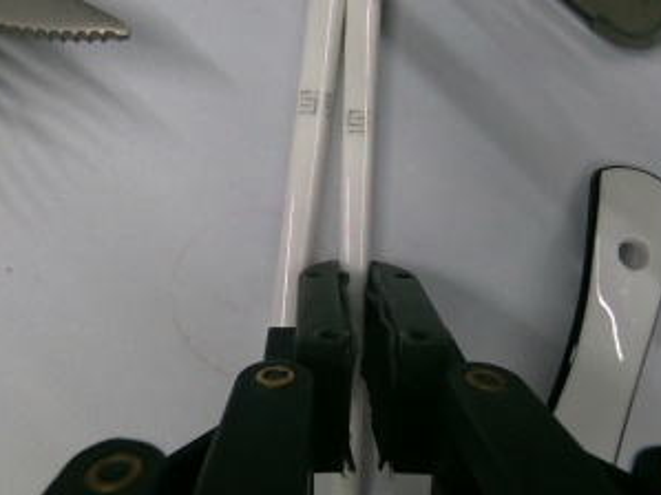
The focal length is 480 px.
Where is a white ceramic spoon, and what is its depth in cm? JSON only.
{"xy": [615, 299], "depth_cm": 9.3}
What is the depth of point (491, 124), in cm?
10.5
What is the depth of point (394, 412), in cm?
7.0
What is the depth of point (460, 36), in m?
0.105
